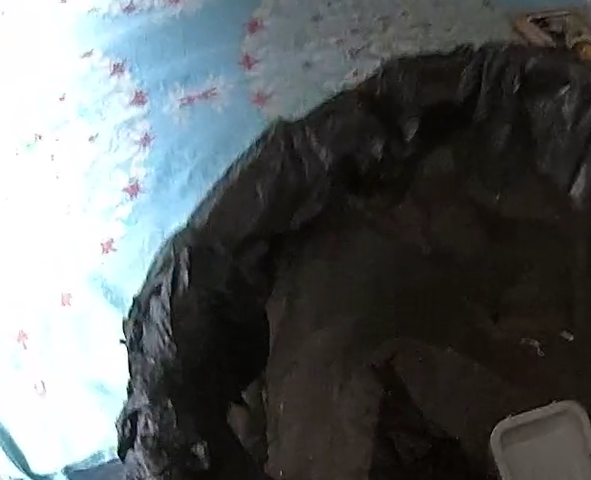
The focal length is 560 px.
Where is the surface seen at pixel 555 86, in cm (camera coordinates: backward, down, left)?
(-15.9, -5.2, -7.8)

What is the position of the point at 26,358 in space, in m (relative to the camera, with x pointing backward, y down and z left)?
(-0.309, 0.060, 0.169)

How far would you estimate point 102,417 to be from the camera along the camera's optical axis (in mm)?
289

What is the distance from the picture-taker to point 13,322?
0.320 metres

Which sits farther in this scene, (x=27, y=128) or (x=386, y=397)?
(x=27, y=128)

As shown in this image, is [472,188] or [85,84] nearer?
[472,188]

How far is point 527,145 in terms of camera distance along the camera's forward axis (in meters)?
0.172

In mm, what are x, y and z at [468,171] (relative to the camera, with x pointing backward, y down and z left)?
(-181, -24, -57)

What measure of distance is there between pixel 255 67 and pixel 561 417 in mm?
301

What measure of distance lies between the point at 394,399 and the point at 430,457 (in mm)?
34

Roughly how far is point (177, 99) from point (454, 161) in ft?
0.827

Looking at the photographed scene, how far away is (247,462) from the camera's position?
0.136 meters

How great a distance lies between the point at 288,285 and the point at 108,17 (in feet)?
1.264

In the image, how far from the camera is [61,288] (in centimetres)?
32.2

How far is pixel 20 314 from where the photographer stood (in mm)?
321

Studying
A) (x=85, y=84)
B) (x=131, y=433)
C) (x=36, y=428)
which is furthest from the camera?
(x=85, y=84)

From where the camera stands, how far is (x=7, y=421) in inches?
11.63

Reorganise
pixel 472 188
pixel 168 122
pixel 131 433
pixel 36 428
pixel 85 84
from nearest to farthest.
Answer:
pixel 131 433 → pixel 472 188 → pixel 36 428 → pixel 168 122 → pixel 85 84

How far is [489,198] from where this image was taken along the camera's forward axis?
0.623 feet

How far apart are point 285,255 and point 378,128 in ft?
0.142

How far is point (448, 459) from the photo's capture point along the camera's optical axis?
24.5cm

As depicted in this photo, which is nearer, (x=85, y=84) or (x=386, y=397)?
(x=386, y=397)

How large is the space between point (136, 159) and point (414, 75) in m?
0.242
